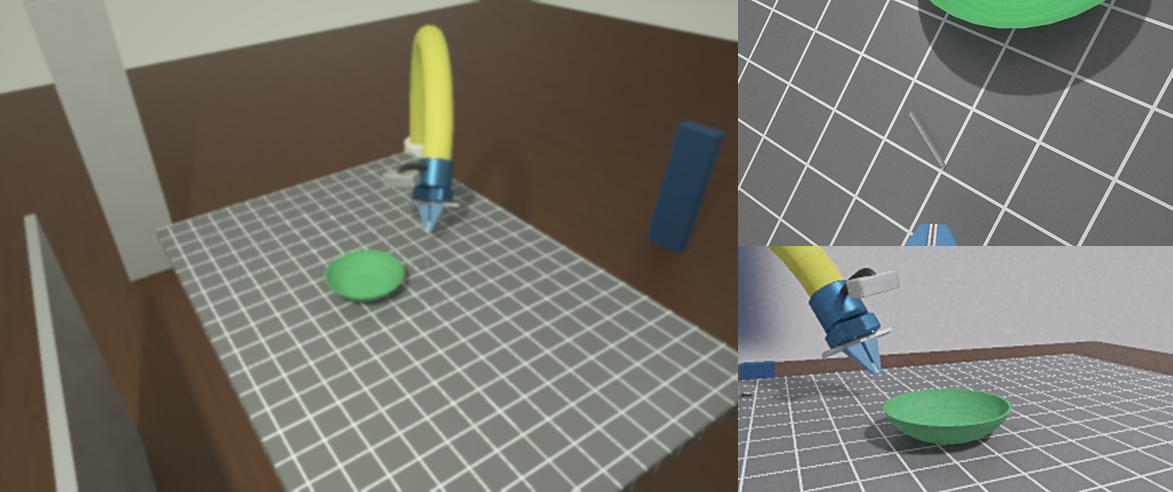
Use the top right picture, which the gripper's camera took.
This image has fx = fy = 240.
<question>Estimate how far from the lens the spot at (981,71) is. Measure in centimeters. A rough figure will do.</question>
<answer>Approximately 16 centimeters</answer>
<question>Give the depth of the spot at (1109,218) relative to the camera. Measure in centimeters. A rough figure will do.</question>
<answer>Approximately 14 centimeters</answer>
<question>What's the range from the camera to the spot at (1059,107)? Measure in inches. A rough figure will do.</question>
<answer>Approximately 6 inches</answer>
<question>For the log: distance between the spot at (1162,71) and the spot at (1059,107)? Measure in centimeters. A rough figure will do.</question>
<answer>Approximately 6 centimeters</answer>
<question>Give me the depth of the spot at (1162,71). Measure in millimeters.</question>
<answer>Approximately 140 millimeters</answer>
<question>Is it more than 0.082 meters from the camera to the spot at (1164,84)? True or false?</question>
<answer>True</answer>
